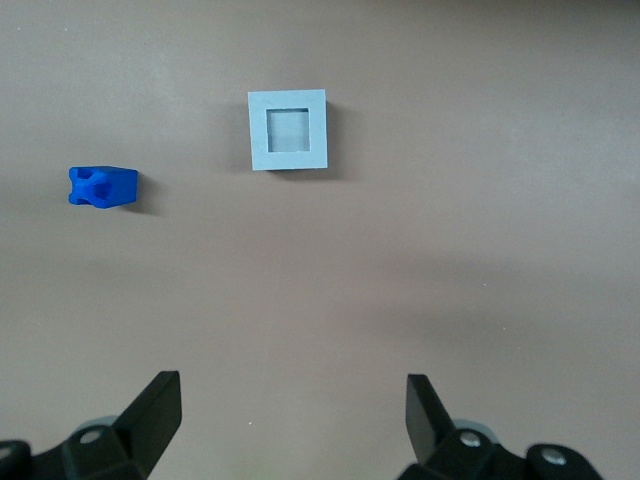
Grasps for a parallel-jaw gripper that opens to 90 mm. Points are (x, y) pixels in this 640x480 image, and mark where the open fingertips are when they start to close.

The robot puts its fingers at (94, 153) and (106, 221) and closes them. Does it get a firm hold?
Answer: Yes

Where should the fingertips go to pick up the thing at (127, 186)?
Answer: [[82, 161], [108, 214]]

